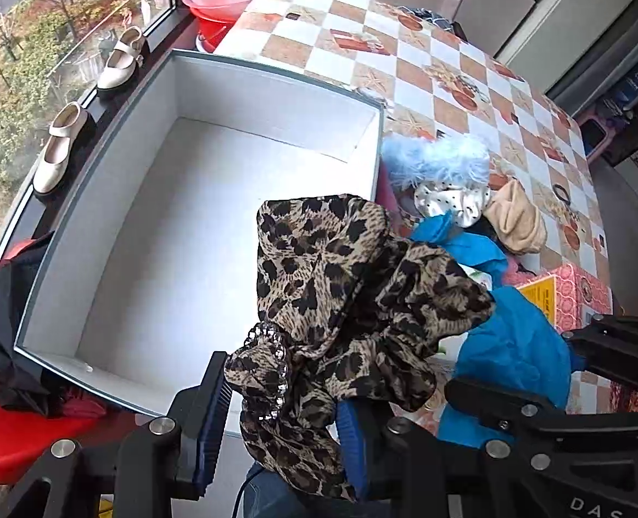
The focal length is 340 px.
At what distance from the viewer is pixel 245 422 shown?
0.341ft

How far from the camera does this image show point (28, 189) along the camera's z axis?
0.580 metres

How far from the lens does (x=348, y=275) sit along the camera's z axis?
0.091 meters

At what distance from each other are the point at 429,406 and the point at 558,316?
0.503ft

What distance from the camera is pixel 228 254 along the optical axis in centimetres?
29.8

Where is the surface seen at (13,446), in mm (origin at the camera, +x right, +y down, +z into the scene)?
(-372, 231, 236)

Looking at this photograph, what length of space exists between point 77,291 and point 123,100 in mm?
822

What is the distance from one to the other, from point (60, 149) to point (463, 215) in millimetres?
810

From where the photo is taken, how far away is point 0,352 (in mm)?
319

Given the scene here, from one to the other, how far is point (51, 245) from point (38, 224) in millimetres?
623

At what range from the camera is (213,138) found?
33.6 centimetres

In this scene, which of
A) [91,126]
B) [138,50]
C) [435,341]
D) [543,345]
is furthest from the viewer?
[138,50]

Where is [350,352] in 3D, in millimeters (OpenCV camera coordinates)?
(9, 27, 94)

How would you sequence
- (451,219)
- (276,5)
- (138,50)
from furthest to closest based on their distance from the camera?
(138,50), (276,5), (451,219)

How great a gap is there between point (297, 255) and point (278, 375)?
0.121ft

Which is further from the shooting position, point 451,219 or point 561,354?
point 451,219

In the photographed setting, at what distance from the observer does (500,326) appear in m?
0.131

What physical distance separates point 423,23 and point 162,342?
0.707 metres

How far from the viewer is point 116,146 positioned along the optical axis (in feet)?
0.702

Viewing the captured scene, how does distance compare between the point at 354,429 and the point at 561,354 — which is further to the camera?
the point at 561,354

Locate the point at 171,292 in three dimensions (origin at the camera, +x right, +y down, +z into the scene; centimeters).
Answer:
(-12.8, 2.9, 27.2)

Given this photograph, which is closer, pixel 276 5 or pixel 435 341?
pixel 435 341

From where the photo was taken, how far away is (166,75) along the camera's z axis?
255mm
